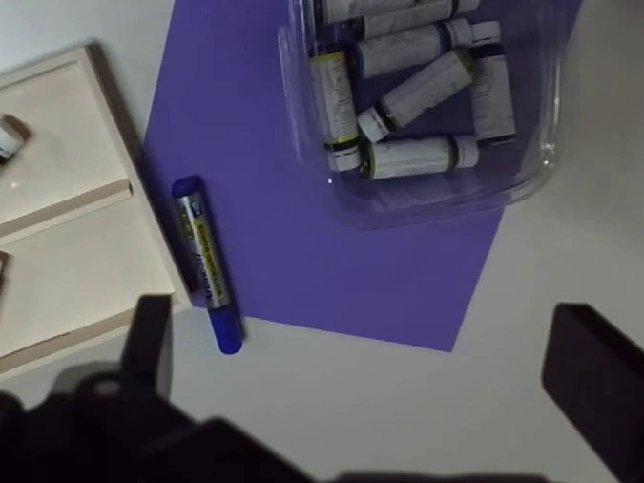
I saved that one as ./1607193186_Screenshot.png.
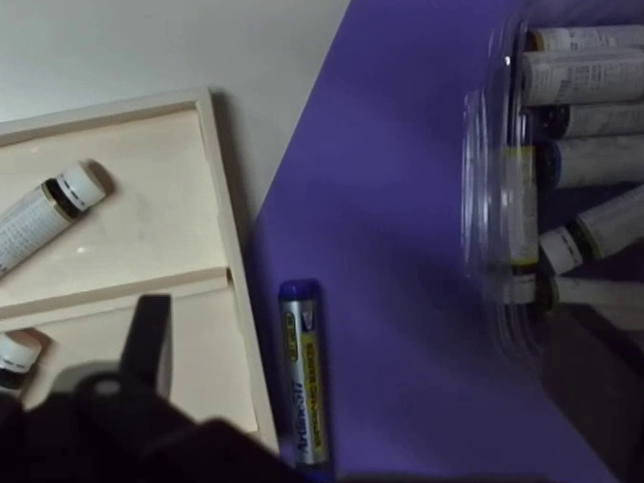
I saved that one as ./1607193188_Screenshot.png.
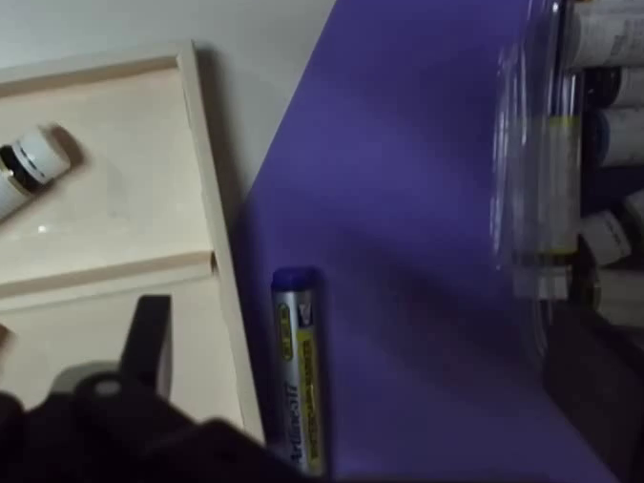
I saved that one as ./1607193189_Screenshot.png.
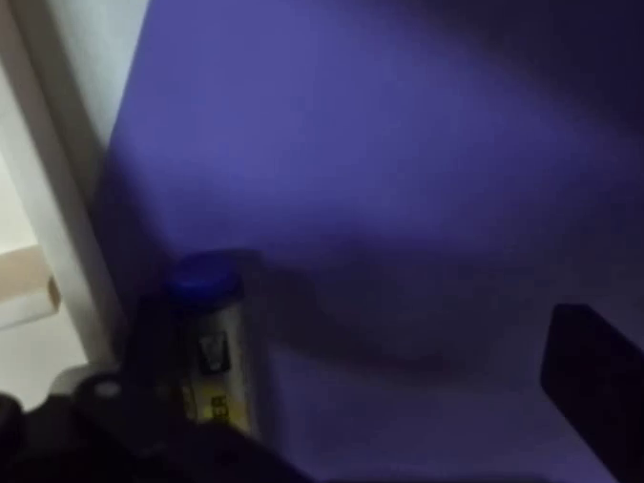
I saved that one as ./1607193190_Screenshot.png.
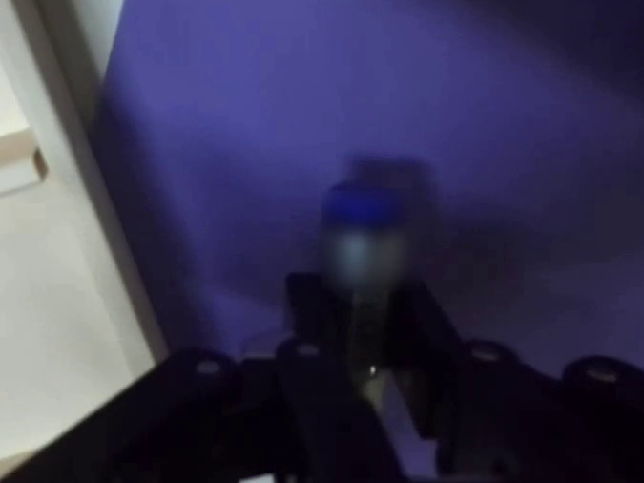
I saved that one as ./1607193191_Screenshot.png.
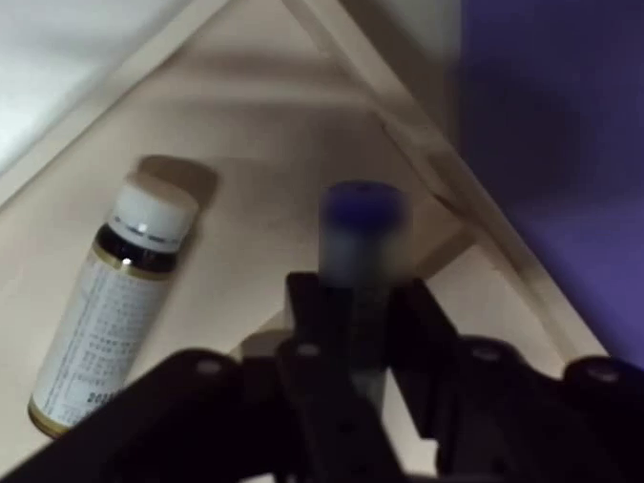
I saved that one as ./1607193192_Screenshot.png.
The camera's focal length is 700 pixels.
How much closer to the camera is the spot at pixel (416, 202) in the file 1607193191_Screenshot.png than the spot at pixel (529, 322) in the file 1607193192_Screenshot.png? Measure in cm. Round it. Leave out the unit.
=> 4
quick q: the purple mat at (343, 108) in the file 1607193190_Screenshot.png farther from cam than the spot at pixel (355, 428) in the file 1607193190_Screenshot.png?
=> No
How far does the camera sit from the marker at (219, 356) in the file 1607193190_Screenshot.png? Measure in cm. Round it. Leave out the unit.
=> 16
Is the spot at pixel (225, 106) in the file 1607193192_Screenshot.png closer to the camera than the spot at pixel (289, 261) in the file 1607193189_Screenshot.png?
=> Yes
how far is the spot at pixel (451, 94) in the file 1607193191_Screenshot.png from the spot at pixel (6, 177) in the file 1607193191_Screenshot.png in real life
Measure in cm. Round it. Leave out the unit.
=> 11
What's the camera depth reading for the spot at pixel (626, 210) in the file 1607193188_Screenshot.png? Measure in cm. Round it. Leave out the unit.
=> 34
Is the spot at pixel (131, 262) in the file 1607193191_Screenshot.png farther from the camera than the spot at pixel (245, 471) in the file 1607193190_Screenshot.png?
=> Yes
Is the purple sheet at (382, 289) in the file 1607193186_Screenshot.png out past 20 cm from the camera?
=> Yes
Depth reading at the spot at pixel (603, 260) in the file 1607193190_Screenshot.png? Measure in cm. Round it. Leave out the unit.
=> 19
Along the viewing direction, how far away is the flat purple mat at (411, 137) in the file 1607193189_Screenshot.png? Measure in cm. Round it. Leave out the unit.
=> 31
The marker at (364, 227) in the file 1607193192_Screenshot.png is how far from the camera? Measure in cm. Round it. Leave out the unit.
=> 16
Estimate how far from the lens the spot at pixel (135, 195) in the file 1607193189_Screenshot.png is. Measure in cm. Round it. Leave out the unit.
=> 30
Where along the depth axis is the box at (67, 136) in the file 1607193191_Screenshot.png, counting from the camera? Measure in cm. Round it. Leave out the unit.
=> 14
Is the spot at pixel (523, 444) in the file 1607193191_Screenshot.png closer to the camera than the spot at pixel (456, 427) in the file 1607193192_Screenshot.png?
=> Yes
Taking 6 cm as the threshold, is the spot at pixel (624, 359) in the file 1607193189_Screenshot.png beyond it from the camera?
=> Yes
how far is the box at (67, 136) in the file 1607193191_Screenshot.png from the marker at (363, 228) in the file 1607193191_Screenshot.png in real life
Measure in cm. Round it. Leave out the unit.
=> 7
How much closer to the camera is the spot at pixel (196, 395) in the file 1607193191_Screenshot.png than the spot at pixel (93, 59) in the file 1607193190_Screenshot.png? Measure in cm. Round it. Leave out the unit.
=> 4
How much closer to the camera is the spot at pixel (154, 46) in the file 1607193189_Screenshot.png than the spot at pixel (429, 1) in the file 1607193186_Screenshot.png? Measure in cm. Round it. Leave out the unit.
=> 16
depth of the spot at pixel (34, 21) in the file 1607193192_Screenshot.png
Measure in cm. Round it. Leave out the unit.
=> 17
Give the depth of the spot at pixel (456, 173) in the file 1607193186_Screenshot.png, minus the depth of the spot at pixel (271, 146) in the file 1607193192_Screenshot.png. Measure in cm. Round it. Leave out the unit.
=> 29
